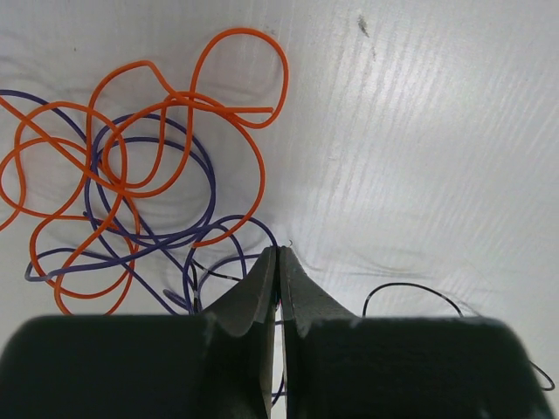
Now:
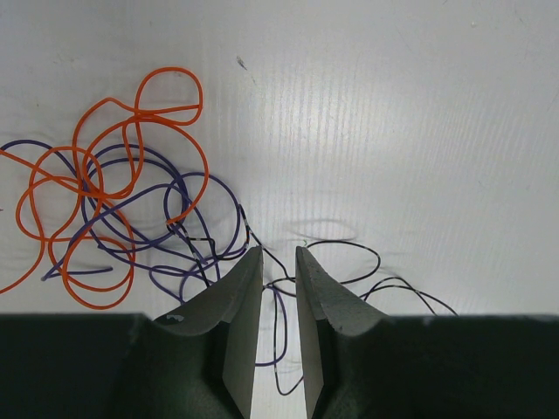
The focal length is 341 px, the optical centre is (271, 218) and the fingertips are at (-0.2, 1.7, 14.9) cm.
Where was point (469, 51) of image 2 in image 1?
out of view
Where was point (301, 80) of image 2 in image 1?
[440, 63]
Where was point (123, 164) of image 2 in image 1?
[152, 145]
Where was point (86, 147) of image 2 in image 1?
[110, 118]
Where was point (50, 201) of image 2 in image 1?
[42, 166]
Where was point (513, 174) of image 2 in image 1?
out of view
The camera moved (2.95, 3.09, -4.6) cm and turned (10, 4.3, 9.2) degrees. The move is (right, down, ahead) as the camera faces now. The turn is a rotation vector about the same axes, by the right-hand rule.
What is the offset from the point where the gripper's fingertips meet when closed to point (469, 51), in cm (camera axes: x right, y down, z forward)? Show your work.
In image 1: out of view, so can't triangulate
Estimated depth ≈ 19.2 cm
Right of the camera ≈ 11.6 cm
Down from the camera ≈ -9.8 cm
Offset = (right, down, depth) - fingertips = (11.6, -9.8, 19.2) - (-0.2, 1.7, 14.9) = (11.8, -11.5, 4.3) cm
Between the fingers? no
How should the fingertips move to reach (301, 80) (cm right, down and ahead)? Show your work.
In image 1: (440, 63)
Lens distortion: small
Corrected for the turn = (440, 63) rotated by (-10, -4.3, -9.2) degrees = (380, 113)
Disparity in x = 380 - 301 = 79 px
Pixels from centre = 380 - 271 = 109 px
Depth = (focal length · move right - pixels from centre · move ahead) / disparity = (341 · 2.95 - 109 · (-4.6)) / 79 = (1005.95 - (-501.4)) / 79 = 1507.35 / 79 = 19.1 cm
Right of the camera = (x - centre x) · depth / focal length = (301 - 271) · 19.1 / 341 = 1.7 cm
Down from the camera = (y - centre y) · depth / focal length = (80 - 218) · 19.1 / 341 = -7.7 cm
Offset = (right, down, depth) - fingertips = (1.7, -7.7, 19.1) - (-0.2, 1.7, 14.9) = (1.9, -9.4, 4.2) cm
Between the fingers? no
